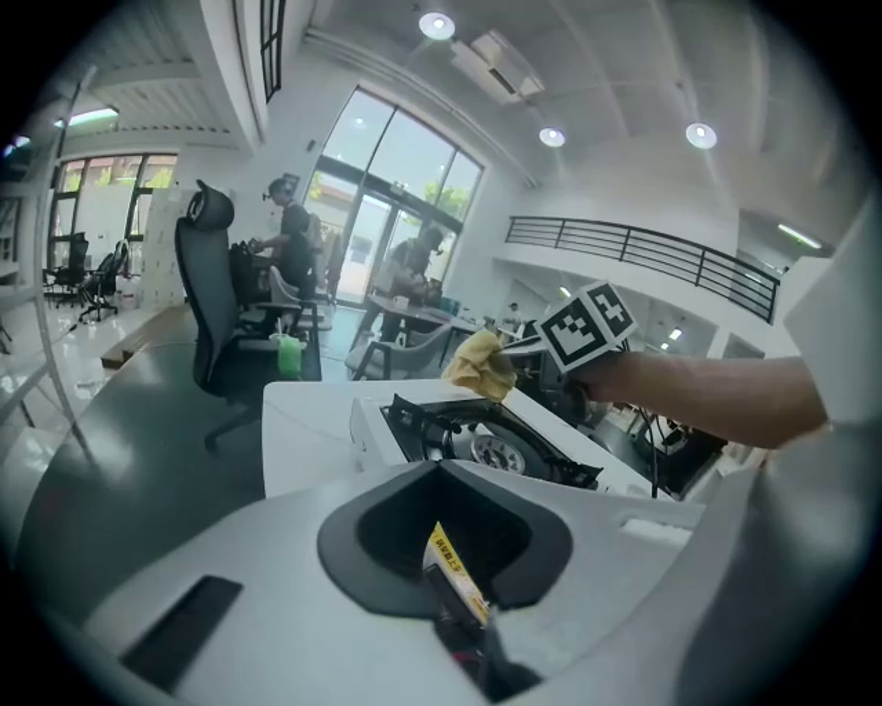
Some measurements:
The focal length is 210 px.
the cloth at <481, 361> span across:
11.4 cm
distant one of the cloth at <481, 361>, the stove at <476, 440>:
the cloth
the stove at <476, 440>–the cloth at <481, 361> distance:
12.8 cm
